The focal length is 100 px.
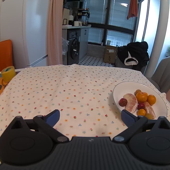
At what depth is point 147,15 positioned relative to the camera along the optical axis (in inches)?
47.46

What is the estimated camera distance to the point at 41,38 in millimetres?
904

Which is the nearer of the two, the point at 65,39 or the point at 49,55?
the point at 49,55

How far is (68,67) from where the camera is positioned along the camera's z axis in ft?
1.559

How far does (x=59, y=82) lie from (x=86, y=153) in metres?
0.354

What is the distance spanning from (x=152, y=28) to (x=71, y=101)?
5.483 ft

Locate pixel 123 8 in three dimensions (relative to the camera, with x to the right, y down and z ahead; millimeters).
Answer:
(986, -2083, 1858)

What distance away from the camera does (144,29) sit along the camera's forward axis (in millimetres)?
1390

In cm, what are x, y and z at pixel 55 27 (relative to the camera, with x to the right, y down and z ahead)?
(-37.0, -69.5, 98.0)

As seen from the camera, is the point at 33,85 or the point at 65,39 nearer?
the point at 33,85

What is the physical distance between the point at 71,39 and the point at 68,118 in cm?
161.5

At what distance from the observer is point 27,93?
313 mm

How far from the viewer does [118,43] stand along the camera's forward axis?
2489 millimetres

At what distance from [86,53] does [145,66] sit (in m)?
1.882

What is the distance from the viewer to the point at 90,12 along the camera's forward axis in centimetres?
220.6

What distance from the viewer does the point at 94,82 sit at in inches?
15.62

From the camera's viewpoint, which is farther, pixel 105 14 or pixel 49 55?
pixel 105 14
